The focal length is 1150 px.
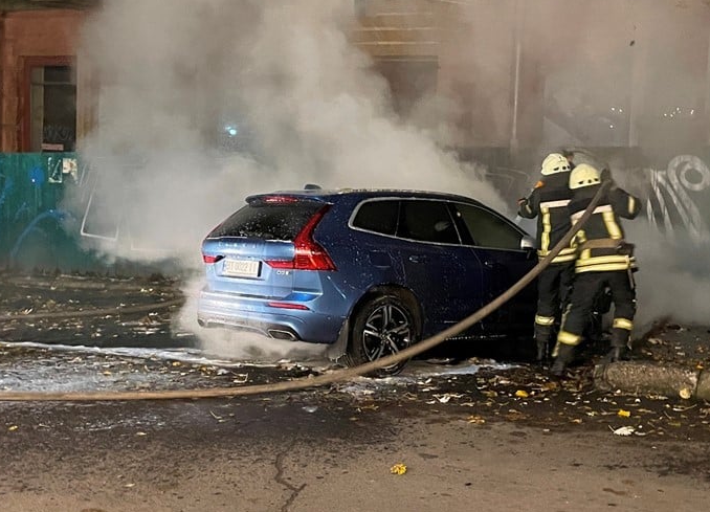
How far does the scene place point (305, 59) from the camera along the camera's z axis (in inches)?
611

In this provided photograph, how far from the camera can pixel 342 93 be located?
15.2 m

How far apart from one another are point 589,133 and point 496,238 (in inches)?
287

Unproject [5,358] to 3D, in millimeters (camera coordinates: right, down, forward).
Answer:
(-2807, 823, 9447)

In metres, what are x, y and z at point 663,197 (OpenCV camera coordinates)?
(3.40, -0.64, 12.57)

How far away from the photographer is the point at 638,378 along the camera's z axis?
7883 millimetres

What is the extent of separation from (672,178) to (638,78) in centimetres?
388

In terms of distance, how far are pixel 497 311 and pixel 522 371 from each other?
0.69 metres

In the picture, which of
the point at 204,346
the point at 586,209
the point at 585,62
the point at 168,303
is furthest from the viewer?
the point at 585,62

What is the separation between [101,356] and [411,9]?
889 cm

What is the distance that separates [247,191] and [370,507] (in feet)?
32.0

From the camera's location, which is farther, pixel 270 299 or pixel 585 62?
pixel 585 62

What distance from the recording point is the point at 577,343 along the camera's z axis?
847 centimetres

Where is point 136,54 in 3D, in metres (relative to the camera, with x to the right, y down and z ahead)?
(-3.55, -3.28, 18.85)

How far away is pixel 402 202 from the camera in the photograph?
9131mm

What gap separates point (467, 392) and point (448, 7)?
9688 mm

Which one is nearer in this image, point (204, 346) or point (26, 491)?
point (26, 491)

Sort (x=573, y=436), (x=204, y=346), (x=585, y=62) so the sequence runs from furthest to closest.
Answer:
(x=585, y=62) > (x=204, y=346) > (x=573, y=436)

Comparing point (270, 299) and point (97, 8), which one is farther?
point (97, 8)

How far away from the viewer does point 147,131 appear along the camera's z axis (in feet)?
59.8

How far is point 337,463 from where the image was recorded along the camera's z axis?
19.8 feet

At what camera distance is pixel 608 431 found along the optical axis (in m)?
6.78

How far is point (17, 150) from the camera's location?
71.0 ft
